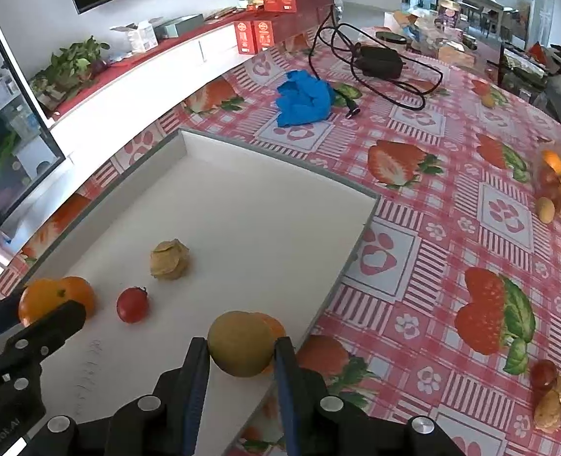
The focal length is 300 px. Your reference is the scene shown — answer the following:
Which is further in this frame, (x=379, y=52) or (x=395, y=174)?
(x=379, y=52)

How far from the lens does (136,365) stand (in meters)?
0.170

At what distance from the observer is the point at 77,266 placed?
8.80 inches

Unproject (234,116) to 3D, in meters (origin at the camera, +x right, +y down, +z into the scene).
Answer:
(-0.054, -0.142, 0.362)

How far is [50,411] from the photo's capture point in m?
0.141

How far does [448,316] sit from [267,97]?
0.346m

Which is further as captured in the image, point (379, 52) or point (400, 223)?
point (379, 52)

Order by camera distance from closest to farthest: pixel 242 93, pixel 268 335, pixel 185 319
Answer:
pixel 268 335, pixel 185 319, pixel 242 93

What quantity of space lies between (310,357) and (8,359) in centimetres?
17.0

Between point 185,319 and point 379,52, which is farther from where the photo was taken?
point 379,52

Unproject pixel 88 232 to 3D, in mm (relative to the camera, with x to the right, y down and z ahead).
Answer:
(-170, 0, 231)

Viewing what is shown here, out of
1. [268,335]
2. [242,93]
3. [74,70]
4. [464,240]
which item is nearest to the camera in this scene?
[268,335]

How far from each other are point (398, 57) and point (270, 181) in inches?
13.89

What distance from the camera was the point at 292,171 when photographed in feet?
0.826

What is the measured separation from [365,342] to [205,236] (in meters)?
0.146

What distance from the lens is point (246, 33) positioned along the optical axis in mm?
1911

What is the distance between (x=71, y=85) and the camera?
1183 millimetres

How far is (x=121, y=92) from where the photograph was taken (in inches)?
54.04

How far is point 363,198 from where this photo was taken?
0.228 meters

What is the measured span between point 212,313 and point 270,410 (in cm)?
7.6

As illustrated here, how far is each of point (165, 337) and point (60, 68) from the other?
166.6 cm

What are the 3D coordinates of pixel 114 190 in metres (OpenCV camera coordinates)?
(-0.148, -0.038, 0.243)

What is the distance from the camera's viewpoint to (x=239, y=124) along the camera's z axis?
1.150ft
